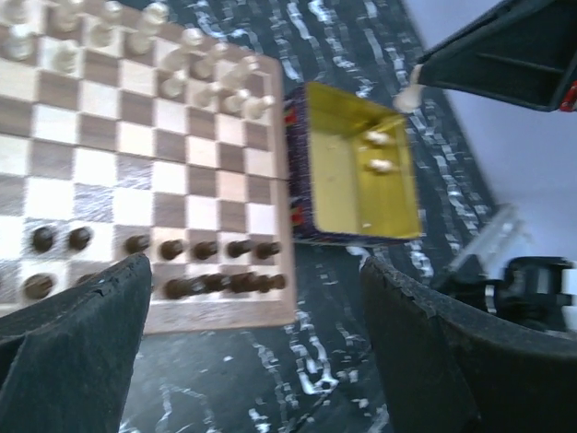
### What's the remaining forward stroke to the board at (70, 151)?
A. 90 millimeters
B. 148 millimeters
B

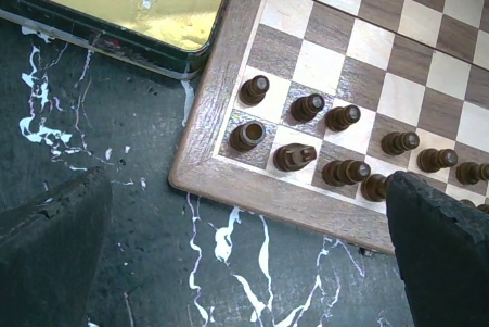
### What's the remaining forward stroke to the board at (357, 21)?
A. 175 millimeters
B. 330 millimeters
A

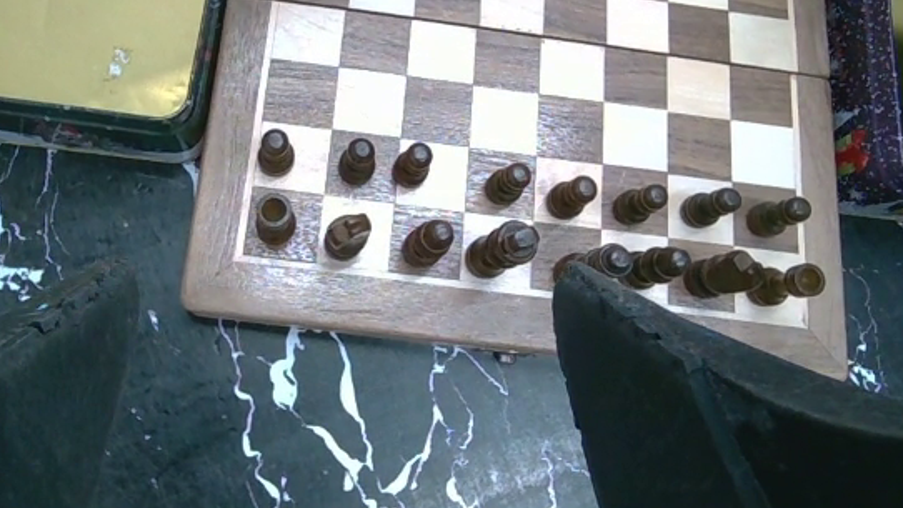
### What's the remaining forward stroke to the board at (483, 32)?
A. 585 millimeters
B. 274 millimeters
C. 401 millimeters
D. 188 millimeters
D

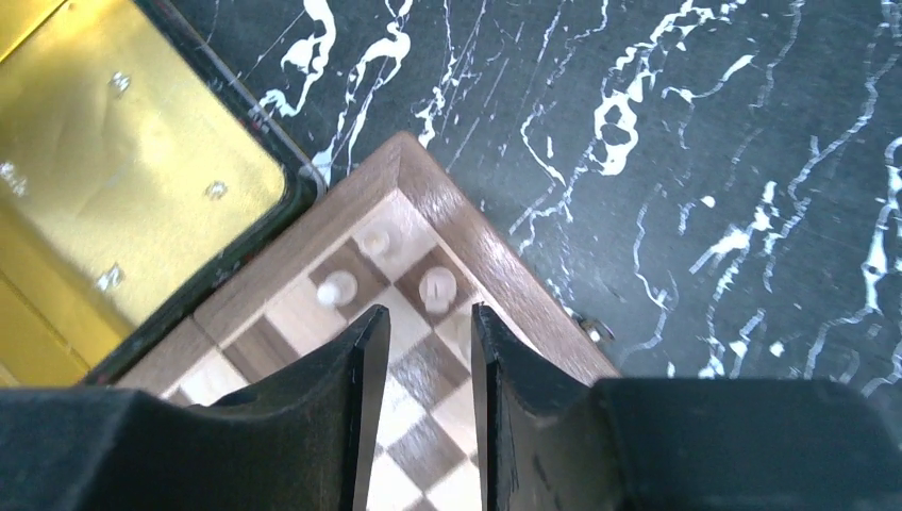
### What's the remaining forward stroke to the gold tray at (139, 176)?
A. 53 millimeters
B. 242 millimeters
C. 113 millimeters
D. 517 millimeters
C

